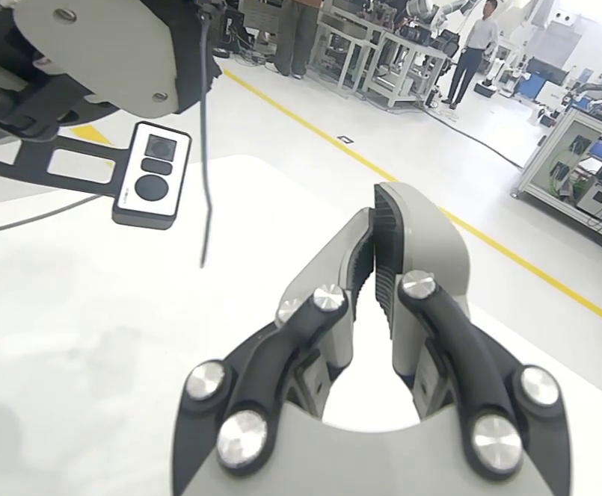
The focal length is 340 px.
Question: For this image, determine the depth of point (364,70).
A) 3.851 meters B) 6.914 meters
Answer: A

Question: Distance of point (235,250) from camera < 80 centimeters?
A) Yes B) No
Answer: A

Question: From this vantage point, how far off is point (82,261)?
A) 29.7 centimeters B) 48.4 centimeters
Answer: B

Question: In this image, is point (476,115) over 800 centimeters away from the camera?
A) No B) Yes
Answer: A

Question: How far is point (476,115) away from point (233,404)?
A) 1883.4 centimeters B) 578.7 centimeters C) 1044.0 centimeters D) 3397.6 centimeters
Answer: B

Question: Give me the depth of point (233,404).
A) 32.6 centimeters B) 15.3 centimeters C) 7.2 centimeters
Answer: C

